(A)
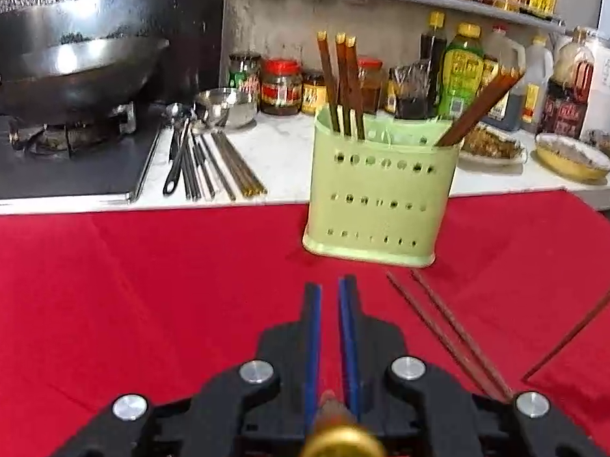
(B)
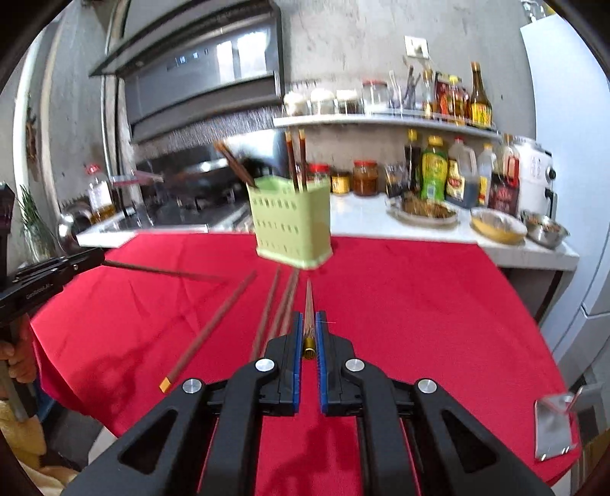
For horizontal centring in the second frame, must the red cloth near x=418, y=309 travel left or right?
left
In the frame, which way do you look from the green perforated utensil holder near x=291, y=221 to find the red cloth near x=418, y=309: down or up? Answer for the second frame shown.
down
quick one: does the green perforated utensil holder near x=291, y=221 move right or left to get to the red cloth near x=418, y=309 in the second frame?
right
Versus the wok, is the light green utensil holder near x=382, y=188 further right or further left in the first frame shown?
right
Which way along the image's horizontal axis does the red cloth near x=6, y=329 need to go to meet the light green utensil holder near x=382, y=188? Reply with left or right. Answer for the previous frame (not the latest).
right
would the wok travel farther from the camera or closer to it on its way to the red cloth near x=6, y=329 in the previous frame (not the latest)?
closer
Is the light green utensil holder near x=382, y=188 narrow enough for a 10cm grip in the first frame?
No.
